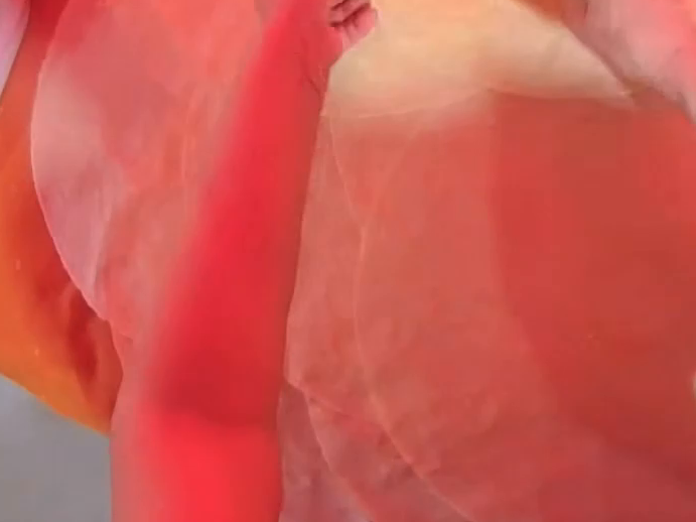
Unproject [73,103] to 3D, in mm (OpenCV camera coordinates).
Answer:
(-222, -117, 449)

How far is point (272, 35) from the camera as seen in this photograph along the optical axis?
30.5 cm

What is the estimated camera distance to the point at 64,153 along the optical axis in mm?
449

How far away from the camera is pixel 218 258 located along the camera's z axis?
27.5cm

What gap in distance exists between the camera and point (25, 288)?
0.448m

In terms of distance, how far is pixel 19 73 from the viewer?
1.501 ft

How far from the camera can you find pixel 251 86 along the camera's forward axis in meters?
0.296

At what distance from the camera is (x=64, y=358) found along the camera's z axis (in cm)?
44.2

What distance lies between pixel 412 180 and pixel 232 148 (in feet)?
0.512

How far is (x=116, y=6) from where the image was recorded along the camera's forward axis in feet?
1.453

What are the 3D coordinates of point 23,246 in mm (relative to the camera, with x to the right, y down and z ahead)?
(-260, -2, 450)

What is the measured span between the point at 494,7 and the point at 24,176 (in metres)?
0.388

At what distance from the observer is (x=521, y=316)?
1.303ft

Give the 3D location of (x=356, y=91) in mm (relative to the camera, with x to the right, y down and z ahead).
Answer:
(6, -115, 413)
